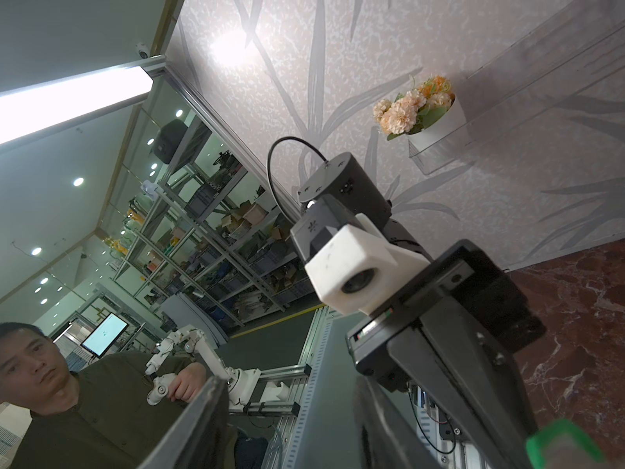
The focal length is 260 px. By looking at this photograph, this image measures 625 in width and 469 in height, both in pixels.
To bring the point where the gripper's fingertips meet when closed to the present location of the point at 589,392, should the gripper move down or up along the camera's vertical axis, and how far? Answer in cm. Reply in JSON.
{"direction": "down", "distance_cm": 17.2}

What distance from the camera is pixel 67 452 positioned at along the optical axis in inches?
23.77

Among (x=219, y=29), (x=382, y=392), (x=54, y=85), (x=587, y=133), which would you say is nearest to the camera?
(x=382, y=392)

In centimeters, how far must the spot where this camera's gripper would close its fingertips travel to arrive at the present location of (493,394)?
9.1

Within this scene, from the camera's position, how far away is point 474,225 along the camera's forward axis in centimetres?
71.0

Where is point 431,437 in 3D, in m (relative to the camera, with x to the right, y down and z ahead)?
(0.227, 0.367, 0.531)

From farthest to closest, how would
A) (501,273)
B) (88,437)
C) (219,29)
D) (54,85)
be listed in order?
(88,437)
(219,29)
(54,85)
(501,273)

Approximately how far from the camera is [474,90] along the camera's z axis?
1.772 ft

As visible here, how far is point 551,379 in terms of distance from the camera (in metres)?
0.479

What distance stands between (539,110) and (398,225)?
37.7 centimetres

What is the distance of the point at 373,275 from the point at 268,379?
3.406 feet

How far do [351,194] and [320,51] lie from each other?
0.499 meters

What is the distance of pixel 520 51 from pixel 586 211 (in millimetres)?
354

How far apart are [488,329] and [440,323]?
48 millimetres

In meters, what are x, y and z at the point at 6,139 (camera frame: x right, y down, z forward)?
(-0.471, -0.137, 0.362)

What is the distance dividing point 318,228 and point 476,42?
571 mm

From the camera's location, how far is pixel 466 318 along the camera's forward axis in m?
0.142

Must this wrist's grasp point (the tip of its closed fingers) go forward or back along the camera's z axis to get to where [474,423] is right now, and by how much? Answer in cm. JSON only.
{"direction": "forward", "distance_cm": 2.7}

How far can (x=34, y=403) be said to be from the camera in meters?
0.598

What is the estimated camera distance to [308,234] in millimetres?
134

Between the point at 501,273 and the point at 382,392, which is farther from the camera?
the point at 501,273

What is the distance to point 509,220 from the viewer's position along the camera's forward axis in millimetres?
676

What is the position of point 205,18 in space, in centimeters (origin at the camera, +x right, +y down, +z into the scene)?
(-25.0, -46.7, 59.3)

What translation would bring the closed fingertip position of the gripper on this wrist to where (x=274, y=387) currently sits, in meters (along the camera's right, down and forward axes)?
(-0.134, 0.471, 0.855)

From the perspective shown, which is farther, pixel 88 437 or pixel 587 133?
pixel 88 437

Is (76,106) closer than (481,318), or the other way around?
(481,318)

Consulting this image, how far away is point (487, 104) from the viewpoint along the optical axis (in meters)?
0.543
